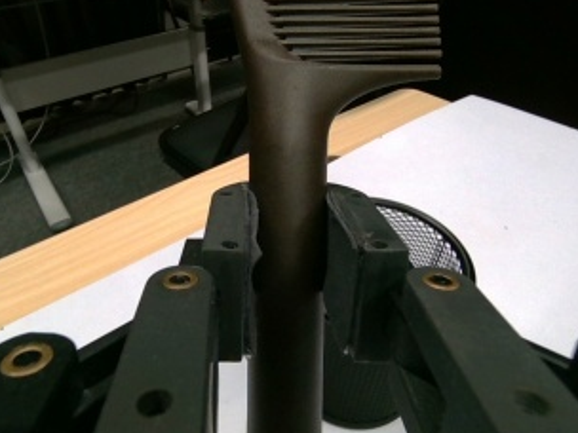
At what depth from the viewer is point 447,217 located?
14.83 inches

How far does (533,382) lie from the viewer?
0.176 ft

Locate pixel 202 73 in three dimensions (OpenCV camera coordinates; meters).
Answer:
(-0.348, -0.574, 1.629)

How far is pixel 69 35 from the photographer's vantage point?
158.7 centimetres

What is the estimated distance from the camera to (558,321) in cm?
29.7

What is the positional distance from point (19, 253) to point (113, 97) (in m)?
1.88

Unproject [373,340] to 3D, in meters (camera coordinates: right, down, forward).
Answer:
(0.017, 0.025, 0.083)

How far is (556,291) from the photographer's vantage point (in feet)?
1.04

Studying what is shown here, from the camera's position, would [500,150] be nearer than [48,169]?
Yes

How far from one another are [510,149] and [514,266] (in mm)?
189

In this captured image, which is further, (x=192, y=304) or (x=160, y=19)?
(x=160, y=19)

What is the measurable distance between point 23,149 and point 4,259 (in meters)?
1.28

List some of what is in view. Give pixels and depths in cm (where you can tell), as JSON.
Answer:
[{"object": "dark brown comb", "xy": [288, 162], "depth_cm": 9.6}, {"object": "black mesh cup", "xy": [415, 247]}]

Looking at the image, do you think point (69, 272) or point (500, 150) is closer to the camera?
point (69, 272)

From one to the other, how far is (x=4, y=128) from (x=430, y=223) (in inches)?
76.45

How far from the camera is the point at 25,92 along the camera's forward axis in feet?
4.37

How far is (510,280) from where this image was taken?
0.33 m

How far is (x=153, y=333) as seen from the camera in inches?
2.31
